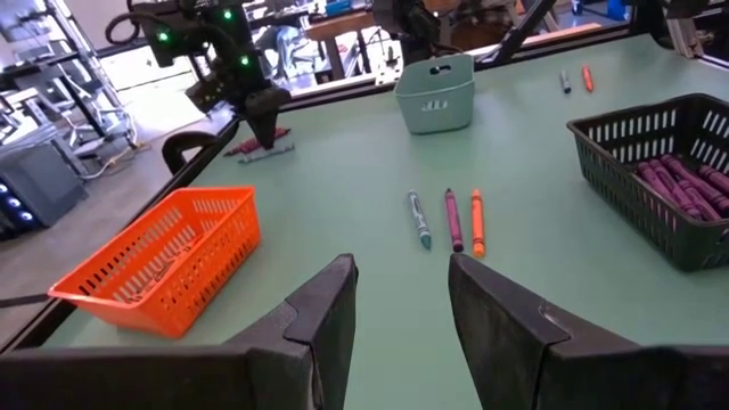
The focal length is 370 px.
Would a leftward sideways sweep of the gripper, in the camera's view, be the direction that could clip the purple crayon near (451, 206)?

no

To bring the orange crayon near (476, 204) to the middle of the view, should the image content be dragged right or left?

left

